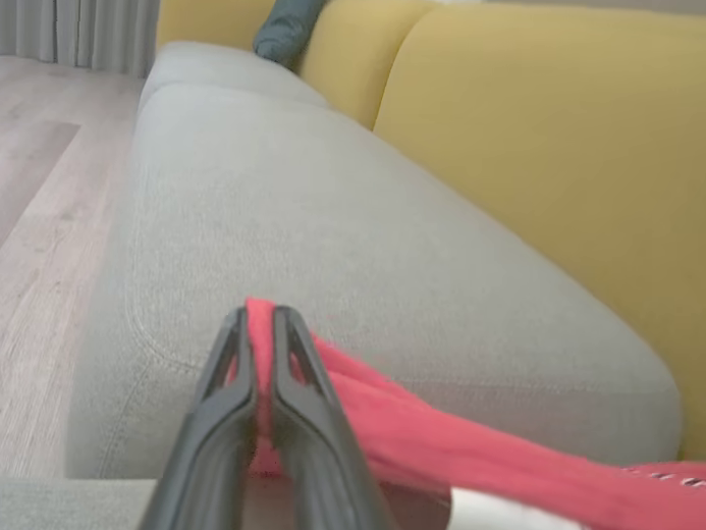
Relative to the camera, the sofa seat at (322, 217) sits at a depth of 55.0 centimeters.
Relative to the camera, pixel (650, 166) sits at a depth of 65.6 centimeters.
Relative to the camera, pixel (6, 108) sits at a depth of 181.6 centimeters.
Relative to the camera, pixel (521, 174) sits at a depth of 85.6 centimeters.
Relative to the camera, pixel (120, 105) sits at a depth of 232.5 centimeters.
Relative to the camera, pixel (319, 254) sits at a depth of 47.3 centimeters.
